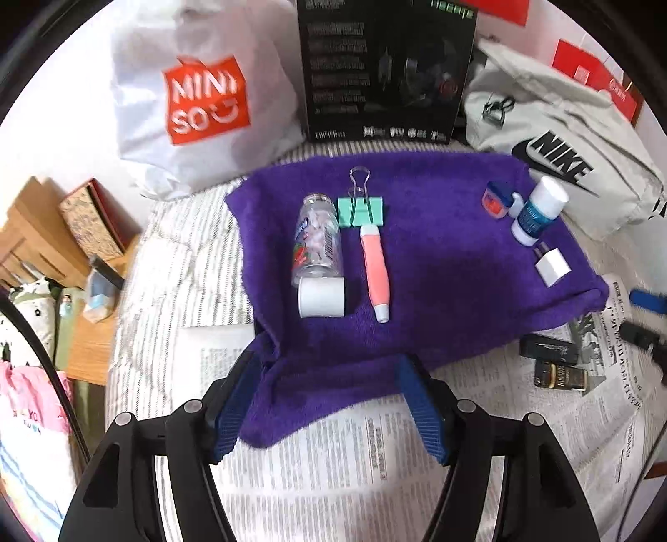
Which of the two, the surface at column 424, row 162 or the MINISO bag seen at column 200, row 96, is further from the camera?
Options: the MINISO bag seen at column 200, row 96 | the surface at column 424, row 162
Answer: the surface at column 424, row 162
